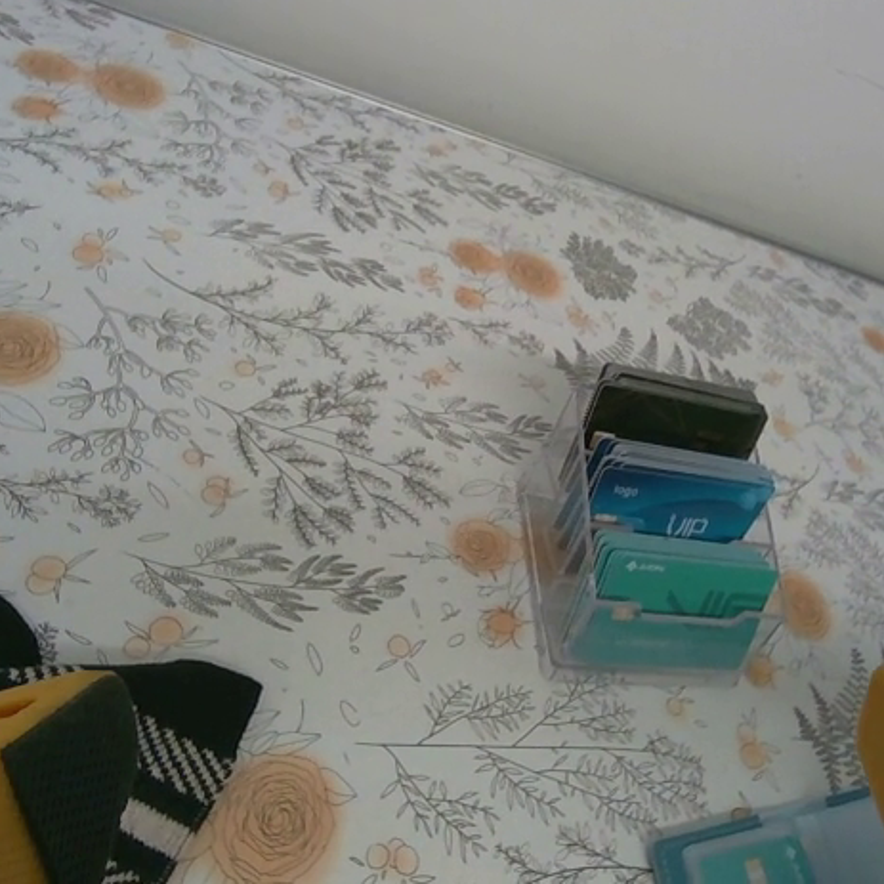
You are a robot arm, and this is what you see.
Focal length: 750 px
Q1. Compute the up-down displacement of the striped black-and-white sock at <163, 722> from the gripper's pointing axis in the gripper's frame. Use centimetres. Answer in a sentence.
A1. You need 12.4cm down.

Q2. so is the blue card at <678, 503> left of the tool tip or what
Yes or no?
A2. no

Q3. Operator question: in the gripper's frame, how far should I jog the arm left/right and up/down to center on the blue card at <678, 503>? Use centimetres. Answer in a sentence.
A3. It's 8.6cm right and 10.5cm down.

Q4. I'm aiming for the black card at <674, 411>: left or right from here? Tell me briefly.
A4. Easy: right.

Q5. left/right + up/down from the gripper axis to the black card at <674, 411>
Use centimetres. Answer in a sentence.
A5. The gripper should go 8.5cm right and 7.0cm down.

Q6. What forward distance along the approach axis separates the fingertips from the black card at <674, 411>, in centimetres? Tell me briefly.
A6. 24.7cm or so.

